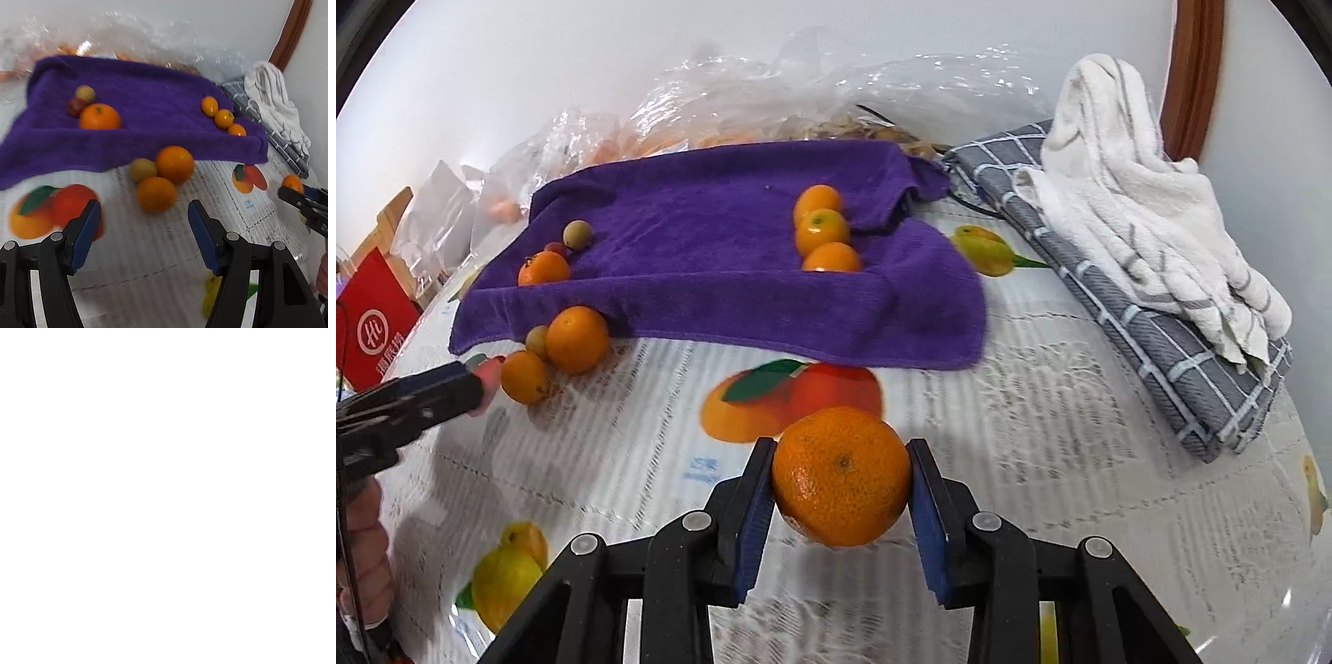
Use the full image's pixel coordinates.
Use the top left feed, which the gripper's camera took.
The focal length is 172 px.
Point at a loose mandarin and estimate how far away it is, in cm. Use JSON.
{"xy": [156, 194], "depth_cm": 13.1}
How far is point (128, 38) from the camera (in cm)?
29.9
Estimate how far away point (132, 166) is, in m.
0.151
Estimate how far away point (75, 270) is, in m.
0.061
